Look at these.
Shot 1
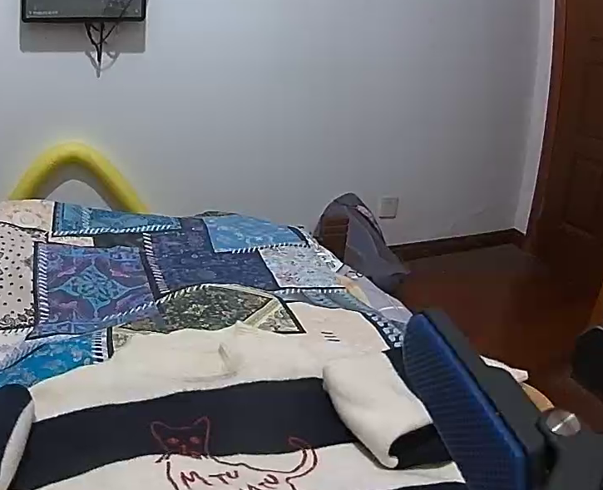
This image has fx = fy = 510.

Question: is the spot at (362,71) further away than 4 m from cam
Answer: No

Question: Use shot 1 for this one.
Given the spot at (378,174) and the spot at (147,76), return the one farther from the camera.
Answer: The spot at (378,174).

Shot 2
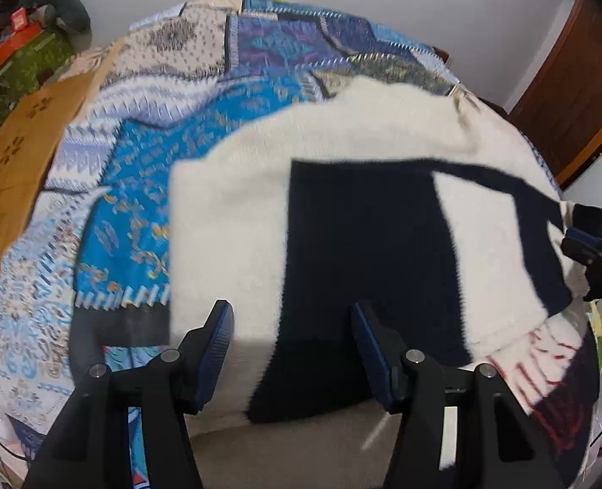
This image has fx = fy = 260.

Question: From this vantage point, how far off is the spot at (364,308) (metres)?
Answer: Its depth is about 0.10 m.

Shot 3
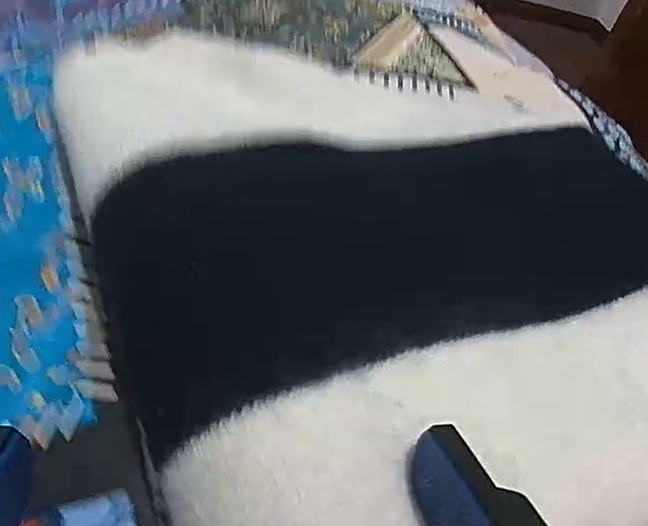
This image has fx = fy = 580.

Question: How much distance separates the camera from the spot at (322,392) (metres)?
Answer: Somewhere near 0.13 m.

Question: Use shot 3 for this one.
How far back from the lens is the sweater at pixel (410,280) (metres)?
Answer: Somewhere near 0.16 m.

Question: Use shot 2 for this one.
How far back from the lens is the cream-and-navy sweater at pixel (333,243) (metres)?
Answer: About 0.14 m.

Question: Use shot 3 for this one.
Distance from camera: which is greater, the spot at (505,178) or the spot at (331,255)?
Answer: The spot at (505,178) sits farther back.

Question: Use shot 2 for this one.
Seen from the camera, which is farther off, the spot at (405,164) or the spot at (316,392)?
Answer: Probably the spot at (405,164).

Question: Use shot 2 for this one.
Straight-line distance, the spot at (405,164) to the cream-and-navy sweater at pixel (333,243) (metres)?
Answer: It comes to 0.09 m.

